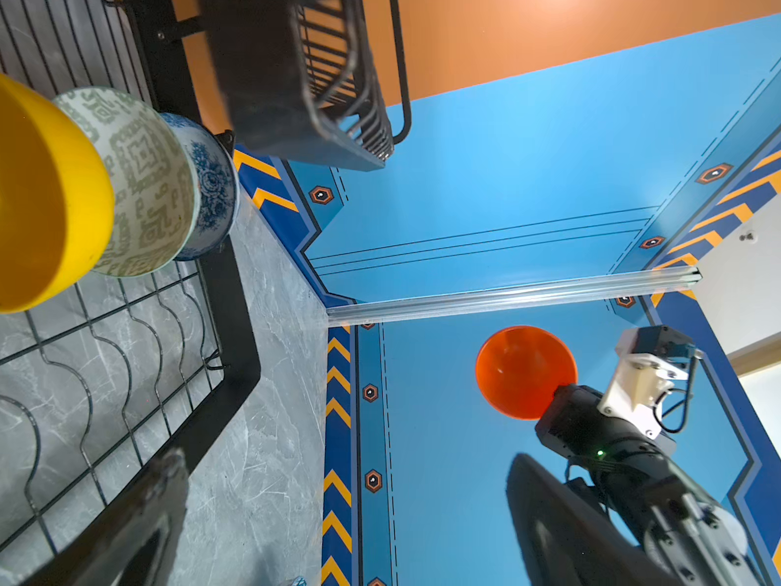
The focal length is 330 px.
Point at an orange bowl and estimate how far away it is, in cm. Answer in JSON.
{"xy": [524, 359], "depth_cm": 42.7}
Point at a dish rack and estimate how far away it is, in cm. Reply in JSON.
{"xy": [62, 410], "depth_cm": 24.4}
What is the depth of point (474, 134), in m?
0.51
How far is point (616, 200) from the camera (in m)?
0.64
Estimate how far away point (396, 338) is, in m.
0.96
